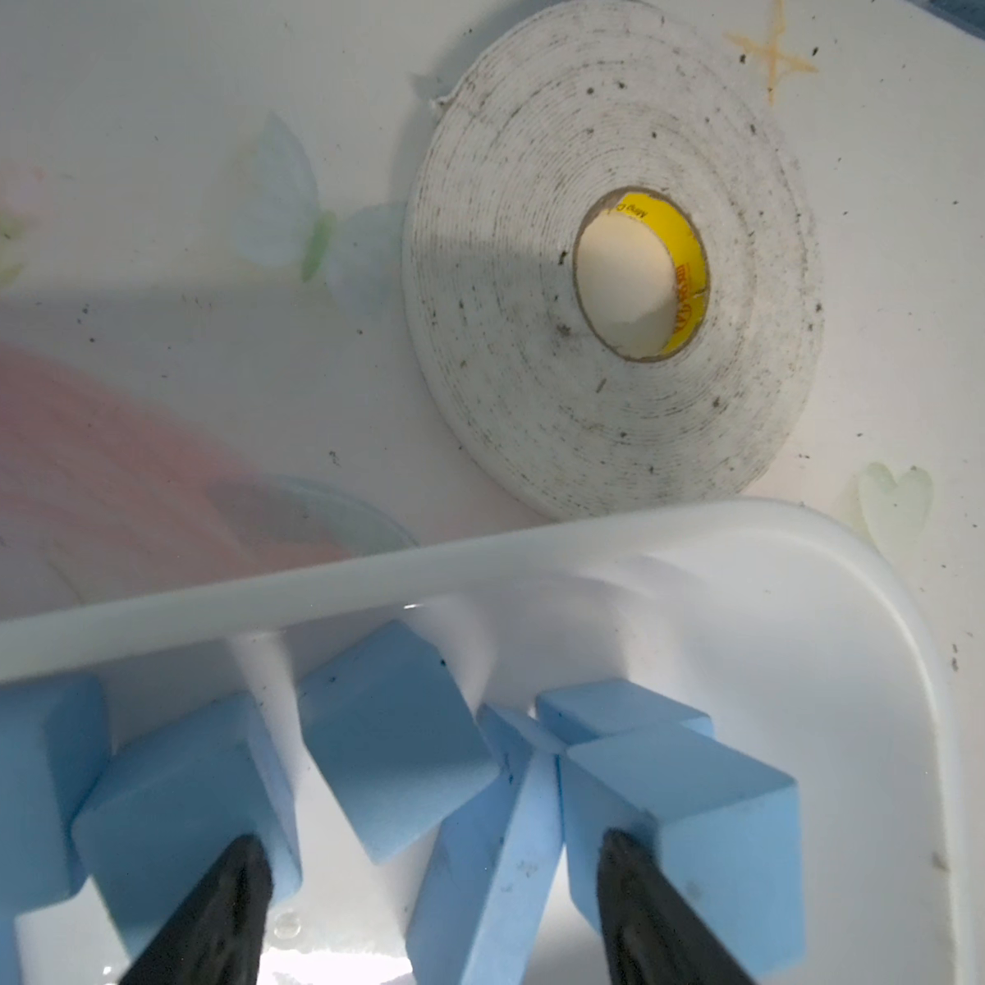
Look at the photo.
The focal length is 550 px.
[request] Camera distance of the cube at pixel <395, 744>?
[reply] The camera is 10 centimeters from the cube at pixel <395, 744>.
